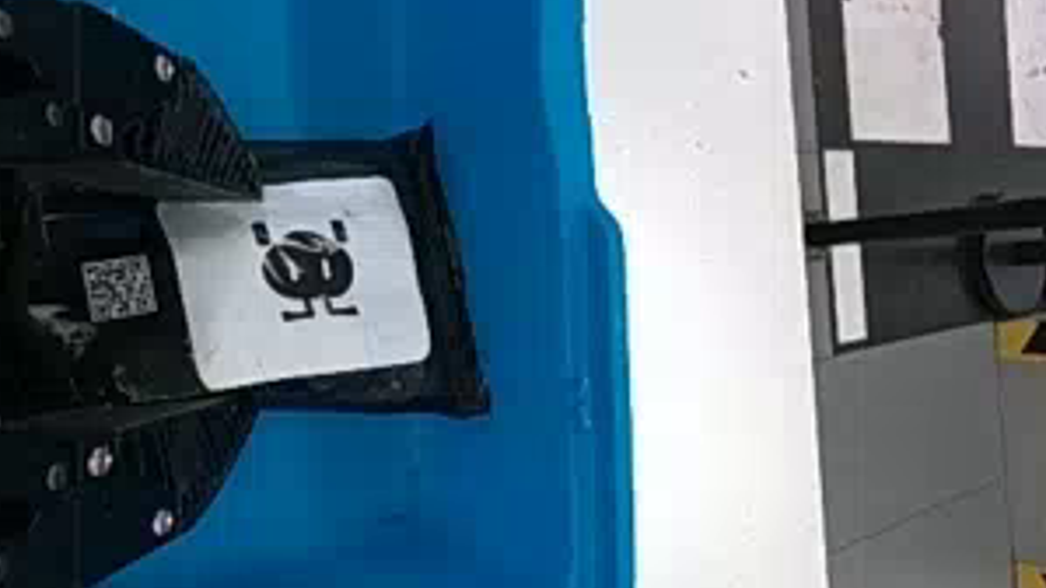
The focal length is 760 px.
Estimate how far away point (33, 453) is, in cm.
11.7
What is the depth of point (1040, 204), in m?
1.16
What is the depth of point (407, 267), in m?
0.22
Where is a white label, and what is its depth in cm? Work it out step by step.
Position in the image: (295, 267)
Edges: (280, 188), (310, 371)
Apparent span = sqrt((310 - 280)**2 + (371 - 188)**2) = 185 px
Real span ~ 4.8 cm
Distance from the camera = focal length * real span / apparent span = 760 * 4.8 / 185 = 19.7 cm
